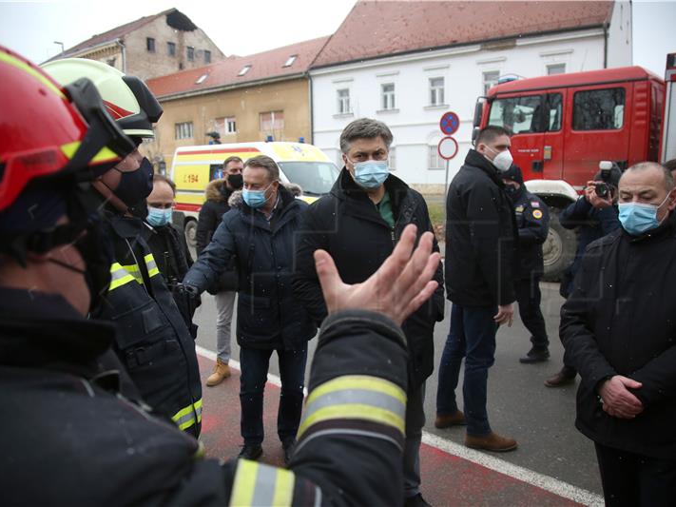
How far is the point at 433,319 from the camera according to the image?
2.69 metres

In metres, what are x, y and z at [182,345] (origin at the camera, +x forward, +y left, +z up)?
(1.87, 0.58, -0.34)

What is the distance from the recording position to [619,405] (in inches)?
81.5

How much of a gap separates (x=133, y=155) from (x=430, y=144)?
2411 centimetres

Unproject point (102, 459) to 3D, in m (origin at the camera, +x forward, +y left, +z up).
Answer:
(0.67, 0.31, -0.28)

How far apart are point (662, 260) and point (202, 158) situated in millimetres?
11709

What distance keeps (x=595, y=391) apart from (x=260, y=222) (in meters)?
2.20

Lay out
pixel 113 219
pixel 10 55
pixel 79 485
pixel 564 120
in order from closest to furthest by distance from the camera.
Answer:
1. pixel 79 485
2. pixel 10 55
3. pixel 113 219
4. pixel 564 120

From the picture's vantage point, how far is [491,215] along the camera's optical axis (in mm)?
3157

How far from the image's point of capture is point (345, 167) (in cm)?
286

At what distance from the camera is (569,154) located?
313 inches

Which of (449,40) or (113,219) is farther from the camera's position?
(449,40)

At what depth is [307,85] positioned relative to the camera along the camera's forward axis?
28213mm

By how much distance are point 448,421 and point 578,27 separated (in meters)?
21.4

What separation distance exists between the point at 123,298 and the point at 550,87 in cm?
810

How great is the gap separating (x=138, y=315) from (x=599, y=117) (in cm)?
798

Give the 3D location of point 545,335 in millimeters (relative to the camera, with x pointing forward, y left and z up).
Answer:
(4786, -1963, -775)

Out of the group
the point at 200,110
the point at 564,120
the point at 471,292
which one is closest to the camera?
the point at 471,292

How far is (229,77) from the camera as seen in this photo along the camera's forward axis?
31.9m

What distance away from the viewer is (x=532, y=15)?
2178cm

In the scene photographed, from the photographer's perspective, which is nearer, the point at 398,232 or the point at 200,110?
the point at 398,232

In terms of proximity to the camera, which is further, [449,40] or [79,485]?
[449,40]

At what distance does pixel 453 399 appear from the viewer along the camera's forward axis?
3602 millimetres
